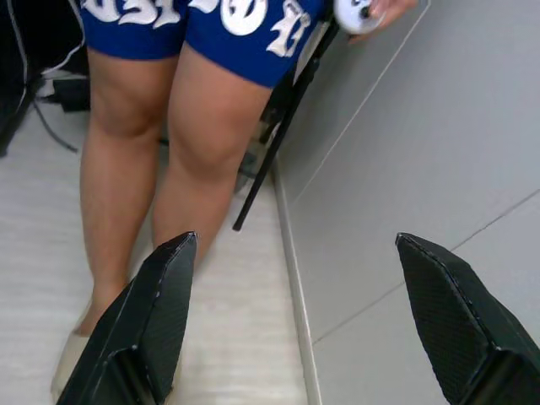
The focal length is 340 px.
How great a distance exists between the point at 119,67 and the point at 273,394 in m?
0.73

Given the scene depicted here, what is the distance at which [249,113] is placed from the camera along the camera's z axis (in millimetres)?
426

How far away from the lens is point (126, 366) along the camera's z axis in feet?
0.22

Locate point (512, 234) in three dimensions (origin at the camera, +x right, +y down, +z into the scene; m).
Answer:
(0.283, 0.041, 0.399)

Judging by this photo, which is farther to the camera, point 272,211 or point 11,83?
point 272,211

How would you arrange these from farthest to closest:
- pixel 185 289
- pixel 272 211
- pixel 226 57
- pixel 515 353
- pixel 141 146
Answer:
pixel 272 211
pixel 141 146
pixel 226 57
pixel 185 289
pixel 515 353

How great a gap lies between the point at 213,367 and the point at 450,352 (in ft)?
2.57

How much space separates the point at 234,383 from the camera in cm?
76.2

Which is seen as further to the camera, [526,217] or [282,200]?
[282,200]

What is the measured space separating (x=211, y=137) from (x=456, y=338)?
1.275 feet

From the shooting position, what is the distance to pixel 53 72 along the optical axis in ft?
3.37

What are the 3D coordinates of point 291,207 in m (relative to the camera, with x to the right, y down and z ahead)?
(0.058, 0.023, 0.964)

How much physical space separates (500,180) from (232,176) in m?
0.36

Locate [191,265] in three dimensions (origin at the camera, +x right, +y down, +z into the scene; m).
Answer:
(-0.025, 0.021, 0.107)

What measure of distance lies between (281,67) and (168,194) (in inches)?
10.13

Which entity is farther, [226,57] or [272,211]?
[272,211]

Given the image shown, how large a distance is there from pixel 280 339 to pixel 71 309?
48.3cm

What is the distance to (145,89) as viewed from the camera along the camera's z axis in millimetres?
447

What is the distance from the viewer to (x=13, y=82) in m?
0.86

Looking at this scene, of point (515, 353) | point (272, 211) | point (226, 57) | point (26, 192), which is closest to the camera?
point (515, 353)

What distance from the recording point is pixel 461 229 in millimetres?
462

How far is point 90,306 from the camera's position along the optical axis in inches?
26.59

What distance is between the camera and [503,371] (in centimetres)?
6.7
